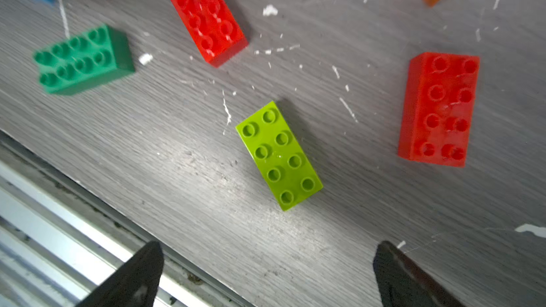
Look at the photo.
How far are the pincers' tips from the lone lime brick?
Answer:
61mm
